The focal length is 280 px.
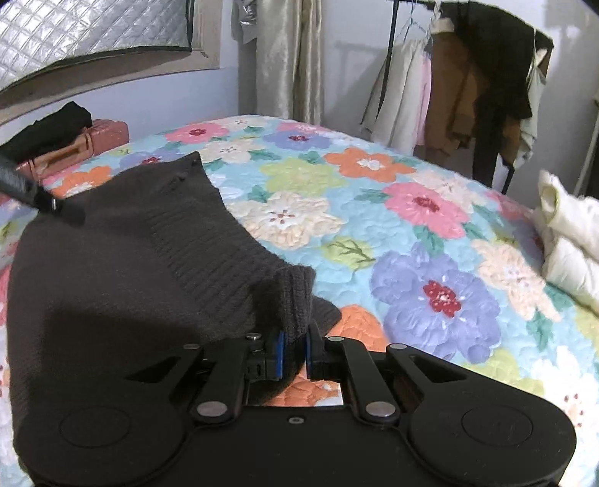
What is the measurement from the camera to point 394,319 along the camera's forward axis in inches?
9.40

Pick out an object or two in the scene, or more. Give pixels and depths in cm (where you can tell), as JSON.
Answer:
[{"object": "flowery bedspread", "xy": [413, 234], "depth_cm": 35.0}, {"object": "dark charcoal knit sweater", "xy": [119, 288]}]

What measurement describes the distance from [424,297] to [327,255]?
0.364 ft

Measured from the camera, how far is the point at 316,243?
1.048ft

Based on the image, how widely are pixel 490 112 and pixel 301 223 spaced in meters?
0.82

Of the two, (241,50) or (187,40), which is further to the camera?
(241,50)

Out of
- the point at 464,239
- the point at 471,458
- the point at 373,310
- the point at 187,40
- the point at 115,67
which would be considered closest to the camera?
the point at 471,458

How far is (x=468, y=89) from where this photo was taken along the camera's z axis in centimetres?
71.4

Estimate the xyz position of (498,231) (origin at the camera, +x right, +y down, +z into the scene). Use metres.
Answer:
(0.332, -0.025, 0.389)

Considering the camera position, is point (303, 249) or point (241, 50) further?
point (241, 50)

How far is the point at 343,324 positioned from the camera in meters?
0.23

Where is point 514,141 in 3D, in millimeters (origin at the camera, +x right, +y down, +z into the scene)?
(707, -350, 693)

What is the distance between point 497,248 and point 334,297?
11.13 inches

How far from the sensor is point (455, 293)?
0.27 m

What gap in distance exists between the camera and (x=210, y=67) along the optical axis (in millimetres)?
1048

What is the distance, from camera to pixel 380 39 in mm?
1009

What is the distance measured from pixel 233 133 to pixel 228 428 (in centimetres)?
70.1

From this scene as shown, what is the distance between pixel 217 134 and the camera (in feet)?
2.13
